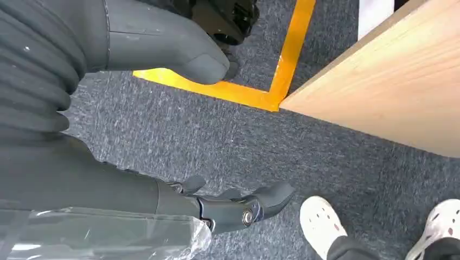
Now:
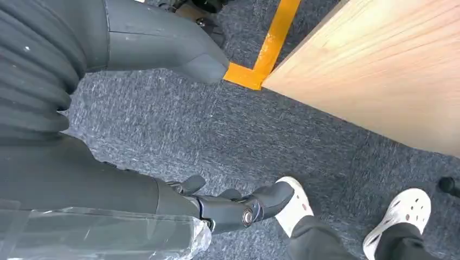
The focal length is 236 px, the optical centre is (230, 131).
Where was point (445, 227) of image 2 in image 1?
out of view
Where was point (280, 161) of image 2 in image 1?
[305, 181]
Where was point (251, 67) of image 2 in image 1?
[268, 90]
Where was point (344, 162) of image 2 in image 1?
[372, 177]
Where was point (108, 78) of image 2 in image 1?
[130, 113]
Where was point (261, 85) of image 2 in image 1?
[278, 107]
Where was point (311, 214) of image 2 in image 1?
[345, 234]
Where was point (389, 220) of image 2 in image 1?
[430, 236]
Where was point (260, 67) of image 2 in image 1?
[276, 89]
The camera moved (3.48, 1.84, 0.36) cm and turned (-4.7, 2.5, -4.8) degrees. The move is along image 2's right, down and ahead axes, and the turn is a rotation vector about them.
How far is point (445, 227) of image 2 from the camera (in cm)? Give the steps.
Match in image 1: out of view, so can't triangulate
Estimated depth: about 85.9 cm
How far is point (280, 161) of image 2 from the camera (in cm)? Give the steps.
Match in image 1: (305, 181)
Lens distortion: small
With the camera's turn undone = (305, 181) rotated by (4.7, -2.5, 4.8) degrees = (289, 166)
Disparity in x = 289 - 280 = 9 px, too small to triangulate
Estimated depth: about 81.7 cm
